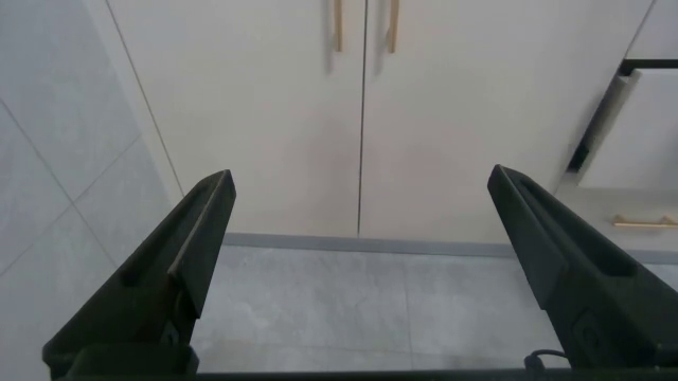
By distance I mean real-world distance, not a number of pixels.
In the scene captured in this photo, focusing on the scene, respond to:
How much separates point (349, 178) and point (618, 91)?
19.88 inches

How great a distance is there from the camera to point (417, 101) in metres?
0.621

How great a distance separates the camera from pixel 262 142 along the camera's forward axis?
0.696m

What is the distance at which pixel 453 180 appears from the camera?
0.742 m

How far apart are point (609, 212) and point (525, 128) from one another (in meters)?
0.348

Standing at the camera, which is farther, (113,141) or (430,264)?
(430,264)

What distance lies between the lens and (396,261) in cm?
96.4

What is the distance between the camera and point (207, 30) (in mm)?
553

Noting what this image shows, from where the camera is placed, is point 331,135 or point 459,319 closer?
point 331,135

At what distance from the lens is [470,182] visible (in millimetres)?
744

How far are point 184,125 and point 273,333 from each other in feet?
1.675

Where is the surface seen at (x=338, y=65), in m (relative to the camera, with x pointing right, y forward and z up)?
(0.002, 0.584, 0.218)

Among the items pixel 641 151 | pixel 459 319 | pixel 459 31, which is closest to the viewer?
pixel 459 31

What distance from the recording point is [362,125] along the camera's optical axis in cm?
66.1

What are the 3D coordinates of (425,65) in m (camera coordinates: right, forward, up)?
(0.147, 0.576, 0.216)

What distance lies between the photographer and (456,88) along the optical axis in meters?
0.601

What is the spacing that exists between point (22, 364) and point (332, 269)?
63.6cm
